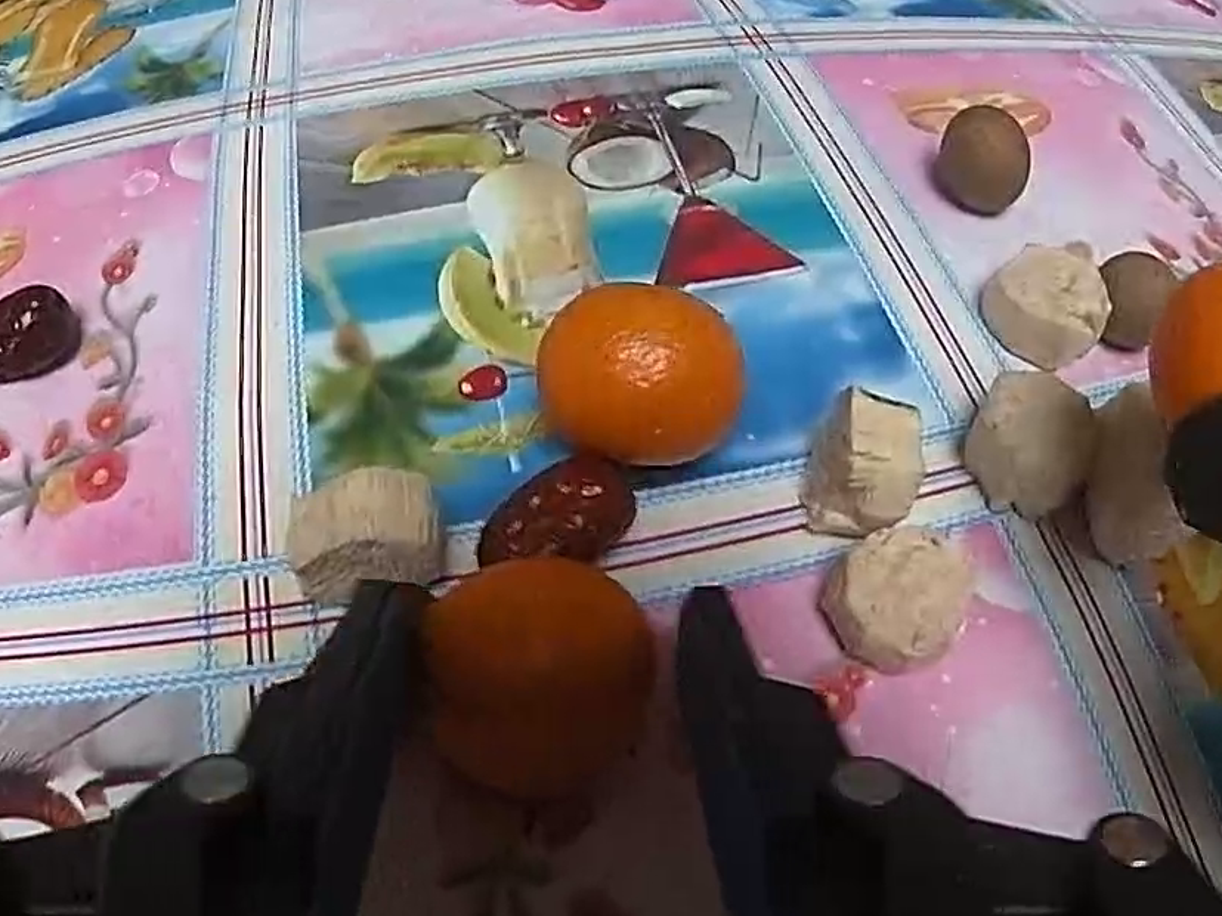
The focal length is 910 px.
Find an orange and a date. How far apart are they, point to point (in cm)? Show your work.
Orange: at (639, 370), depth ≈ 14.3 cm
Date: at (565, 510), depth ≈ 14.2 cm
Offset across the image ≈ 2.5 cm
Depth offset = 14.3 - 14.2 = 0.1 cm
Straight-line distance = √(offset across the image² + depth offset²) = √(2.5² + 0.1²) = 2.5 cm
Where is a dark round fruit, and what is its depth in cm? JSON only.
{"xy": [983, 149], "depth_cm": 19.4}
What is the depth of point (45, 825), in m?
0.120
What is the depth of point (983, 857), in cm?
6.7
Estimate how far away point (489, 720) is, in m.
0.114
